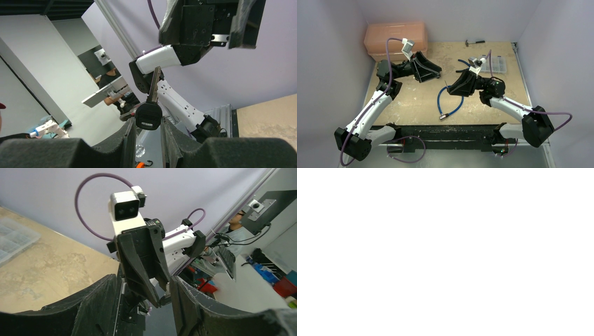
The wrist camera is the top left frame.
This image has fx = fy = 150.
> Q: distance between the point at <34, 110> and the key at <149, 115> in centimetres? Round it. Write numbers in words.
two hundred fifty-eight centimetres
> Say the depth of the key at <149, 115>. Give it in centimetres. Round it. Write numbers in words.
fifteen centimetres
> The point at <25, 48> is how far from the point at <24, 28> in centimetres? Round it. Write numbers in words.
thirty-four centimetres
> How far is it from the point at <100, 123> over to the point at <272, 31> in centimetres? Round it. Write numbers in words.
two hundred forty-five centimetres
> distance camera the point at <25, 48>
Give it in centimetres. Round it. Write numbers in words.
two hundred nine centimetres
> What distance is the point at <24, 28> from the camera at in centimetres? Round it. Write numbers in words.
two hundred eighteen centimetres
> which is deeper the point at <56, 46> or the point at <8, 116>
the point at <56, 46>
